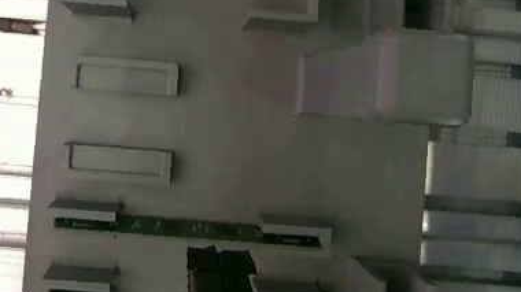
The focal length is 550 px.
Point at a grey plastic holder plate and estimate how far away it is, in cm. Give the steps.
Location: (194, 88)
Edges: (39, 115), (427, 147)
Size in pixels = sqrt((427 - 39)**2 + (147 - 115)**2) = 389 px
Physical size ~ 21.7 cm
Depth = focal length * physical size / size in pixels = 550 * 21.7 / 389 = 30.7 cm
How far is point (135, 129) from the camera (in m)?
0.298
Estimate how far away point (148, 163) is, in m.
0.288
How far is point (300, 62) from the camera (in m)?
0.301
